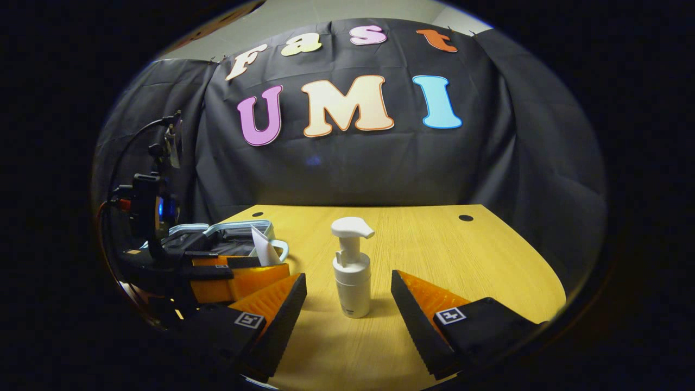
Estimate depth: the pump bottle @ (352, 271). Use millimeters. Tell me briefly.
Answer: The pump bottle @ (352, 271) has a depth from the camera of 184 mm.
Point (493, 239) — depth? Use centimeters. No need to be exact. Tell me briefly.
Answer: The camera is separated from point (493, 239) by 36 cm.
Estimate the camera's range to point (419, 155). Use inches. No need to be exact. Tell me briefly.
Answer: Point (419, 155) has a depth from the camera of 24 in.
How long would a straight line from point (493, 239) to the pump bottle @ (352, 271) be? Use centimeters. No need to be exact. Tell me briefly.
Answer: The distance of point (493, 239) from the pump bottle @ (352, 271) is about 45 cm.
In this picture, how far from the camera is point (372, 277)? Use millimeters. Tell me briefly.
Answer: Seen from the camera, point (372, 277) lies at a depth of 325 mm.
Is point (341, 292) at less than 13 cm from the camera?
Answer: no
